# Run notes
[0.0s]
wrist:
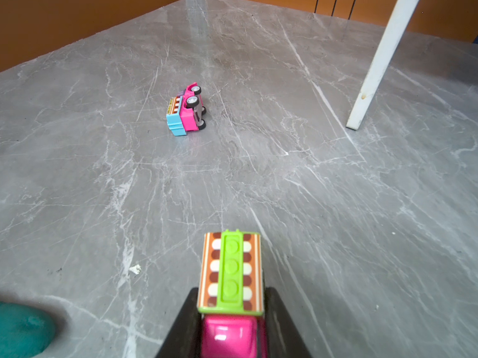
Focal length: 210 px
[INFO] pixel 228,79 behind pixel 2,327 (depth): 173 mm
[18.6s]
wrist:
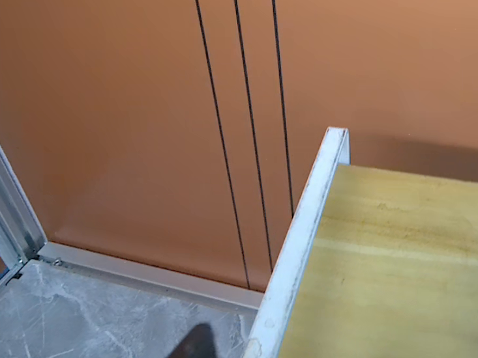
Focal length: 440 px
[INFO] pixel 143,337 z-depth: 608 mm
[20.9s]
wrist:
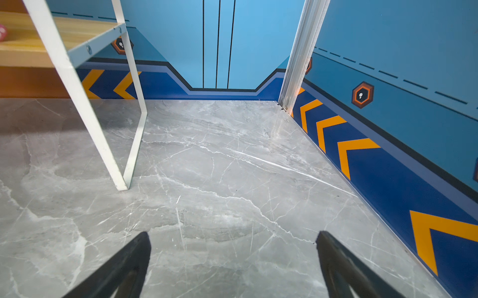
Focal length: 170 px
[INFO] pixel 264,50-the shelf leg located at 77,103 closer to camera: The shelf leg located at 77,103
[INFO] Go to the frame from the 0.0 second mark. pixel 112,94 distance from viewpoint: 271 mm
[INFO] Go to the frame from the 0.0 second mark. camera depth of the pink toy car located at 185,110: 205 mm
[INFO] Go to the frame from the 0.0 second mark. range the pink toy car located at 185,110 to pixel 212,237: 153 mm
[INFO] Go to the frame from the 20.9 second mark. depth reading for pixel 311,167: 310 mm
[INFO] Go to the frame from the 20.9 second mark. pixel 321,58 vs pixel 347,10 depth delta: 73 mm
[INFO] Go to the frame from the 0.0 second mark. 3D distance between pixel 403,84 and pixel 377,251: 225 mm
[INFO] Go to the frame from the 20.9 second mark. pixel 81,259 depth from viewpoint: 168 mm
